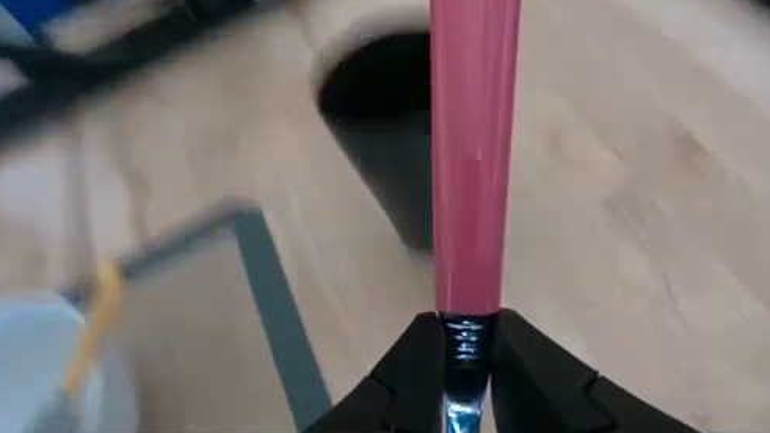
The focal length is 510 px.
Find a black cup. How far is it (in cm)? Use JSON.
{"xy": [374, 99], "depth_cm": 26.5}
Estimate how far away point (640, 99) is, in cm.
35.7
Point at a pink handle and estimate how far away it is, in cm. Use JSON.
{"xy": [485, 19], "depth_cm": 8.7}
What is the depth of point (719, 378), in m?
0.260
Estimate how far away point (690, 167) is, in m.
0.322
